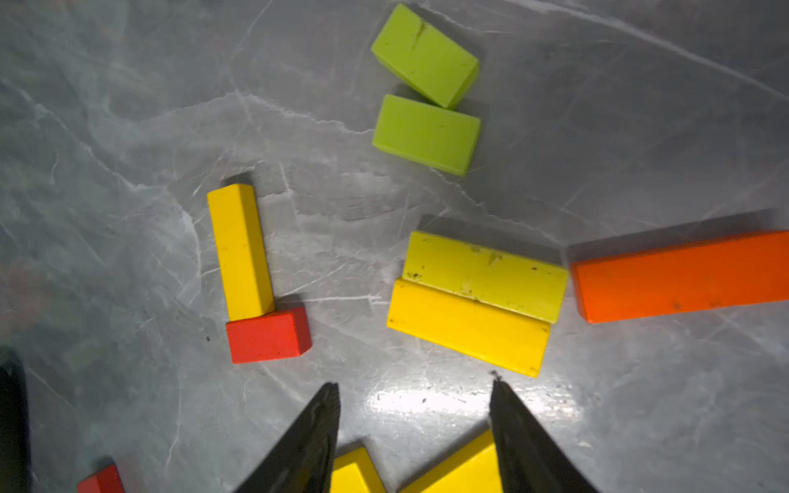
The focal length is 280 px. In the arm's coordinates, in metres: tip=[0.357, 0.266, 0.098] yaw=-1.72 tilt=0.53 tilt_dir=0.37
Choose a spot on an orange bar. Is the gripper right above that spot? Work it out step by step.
Orange bar: at (684, 277)
Spot straight below the gripper: (438, 332)
Error right in the picture ≈ 0.119 m
Error up in the picture ≈ 0.036 m
Picture right, in the arm's axes = (cos(yaw), sin(yaw)) = (cos(-1.72), sin(-1.72)) = (-0.149, -0.989)
Picture up, in the arm's axes = (-sin(yaw), cos(yaw)) = (0.989, -0.149)
Move = error right * picture right + error up * picture up = 0.119 * (-0.149, -0.989) + 0.036 * (0.989, -0.149) = (0.018, -0.123) m
Target = tip + move = (0.357, 0.266) + (0.018, -0.123) = (0.375, 0.143) m
Length of the move = sqrt(0.018^2 + (-0.123)^2) = 0.124 m
Lined up (within 0.02 m)? 0.124 >= 0.02, so no
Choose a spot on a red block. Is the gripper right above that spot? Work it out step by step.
Red block: at (267, 335)
Spot straight below the gripper: (438, 332)
Error right in the picture ≈ -0.121 m
Error up in the picture ≈ -0.013 m
Picture right, in the arm's axes = (cos(yaw), sin(yaw)) = (cos(-1.72), sin(-1.72)) = (-0.149, -0.989)
Picture up, in the arm's axes = (-sin(yaw), cos(yaw)) = (0.989, -0.149)
Move = error right * picture right + error up * picture up = -0.121 * (-0.149, -0.989) + (-0.013) * (0.989, -0.149) = (0.005, 0.122) m
Target = tip + move = (0.357, 0.266) + (0.005, 0.122) = (0.362, 0.388) m
Length of the move = sqrt(0.005^2 + 0.122^2) = 0.122 m
Lined up (within 0.02 m)? 0.122 >= 0.02, so no
